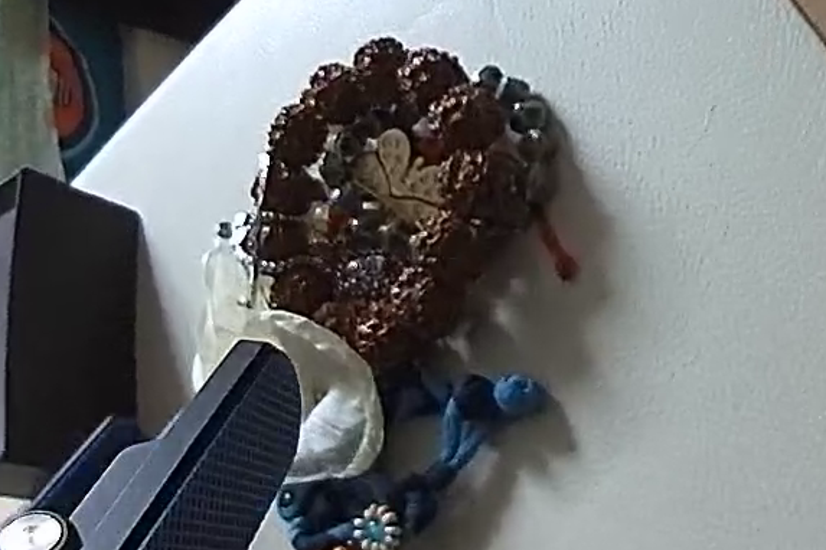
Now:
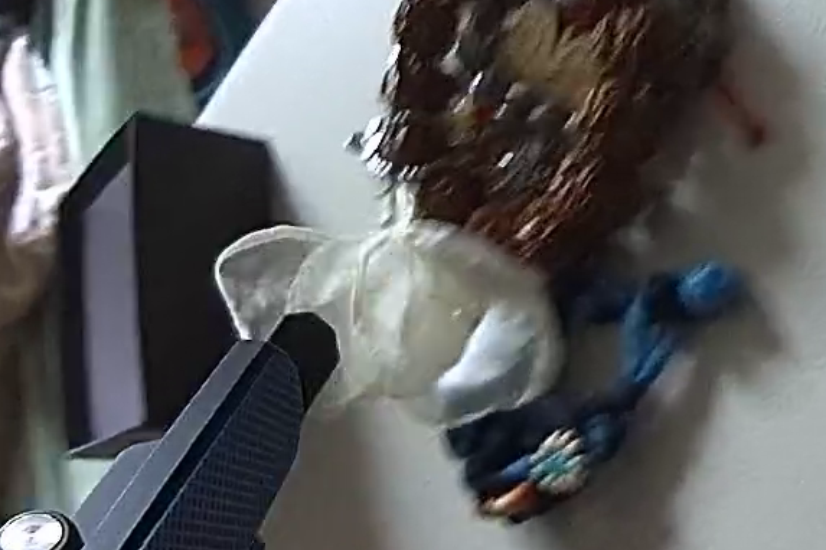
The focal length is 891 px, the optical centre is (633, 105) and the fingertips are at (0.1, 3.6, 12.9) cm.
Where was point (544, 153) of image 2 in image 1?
[386, 263]
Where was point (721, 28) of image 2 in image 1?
[548, 176]
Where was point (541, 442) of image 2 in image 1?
[361, 512]
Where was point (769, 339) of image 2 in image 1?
[564, 443]
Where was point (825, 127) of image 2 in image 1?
[627, 271]
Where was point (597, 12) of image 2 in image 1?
[446, 149]
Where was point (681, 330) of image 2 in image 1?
[488, 428]
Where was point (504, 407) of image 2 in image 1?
[330, 478]
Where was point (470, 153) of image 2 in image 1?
[324, 254]
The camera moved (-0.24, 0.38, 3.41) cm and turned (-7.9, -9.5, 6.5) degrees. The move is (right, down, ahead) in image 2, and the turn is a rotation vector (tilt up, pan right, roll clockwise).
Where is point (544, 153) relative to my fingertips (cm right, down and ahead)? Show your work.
Same point in image 1: (386, 263)
Lens distortion: too large to triangulate
Depth by eye ~ 21.2 cm
Right of the camera = (x - centre x) * depth / focal length = (544 - 633) * 21.2 / 891 = -2.1 cm
Down from the camera = (y - centre y) * depth / focal length = (153 - 105) * 21.2 / 891 = 1.1 cm
Offset = (right, down, depth) - fingertips = (-2.1, 1.1, 21.2) - (0.1, 3.6, 12.9) = (-2.2, -2.5, 8.3) cm
Between the fingers? no
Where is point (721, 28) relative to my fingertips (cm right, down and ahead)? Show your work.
Same point in image 1: (548, 176)
Lens distortion: small
With the camera's turn undone = (548, 176) rotated by (7.9, 9.5, -6.5) degrees = (698, 54)
Disparity in y = 54 - 28 = 26 px
Pixels from centre = 54 - 105 = -51 px
Depth = (focal length * move down - pixels from centre * move ahead) / disparity = (891 * 0.38 - (-51) * 3.41) / 26 = (338.58 - (-173.91)) / 26 = 512.49 / 26 = 19.7 cm
Right of the camera = (x - centre x) * depth / focal length = (721 - 633) * 19.7 / 891 = 1.9 cm
Down from the camera = (y - centre y) * depth / focal length = (28 - 105) * 19.7 / 891 = -1.7 cm
Offset = (right, down, depth) - fingertips = (1.9, -1.7, 19.7) - (0.1, 3.6, 12.9) = (1.8, -5.3, 6.8) cm
Between the fingers? no
